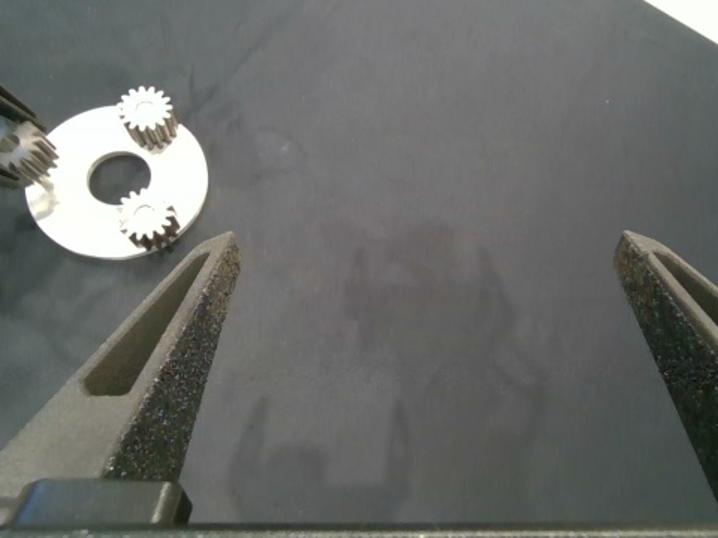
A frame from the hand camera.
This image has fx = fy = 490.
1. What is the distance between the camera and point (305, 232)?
41.5 cm
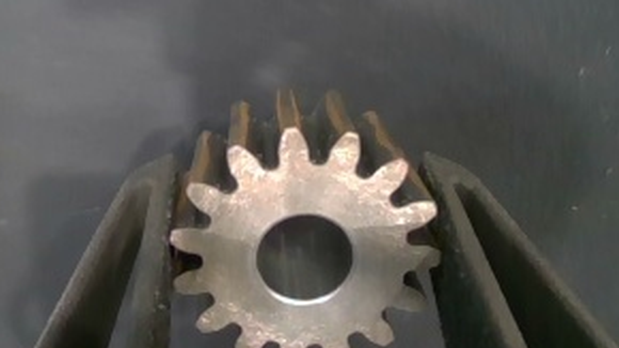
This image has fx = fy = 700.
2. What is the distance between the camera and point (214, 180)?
10.6 cm
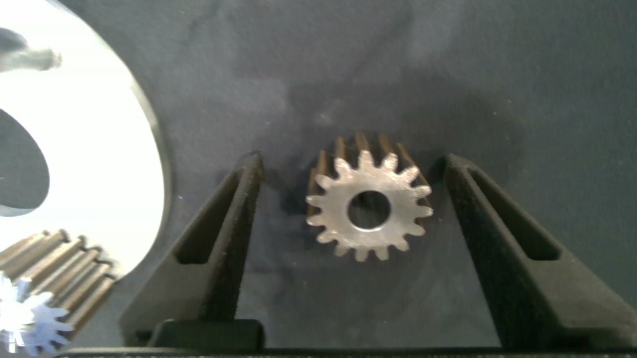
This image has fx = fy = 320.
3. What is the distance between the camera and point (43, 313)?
11.8 cm
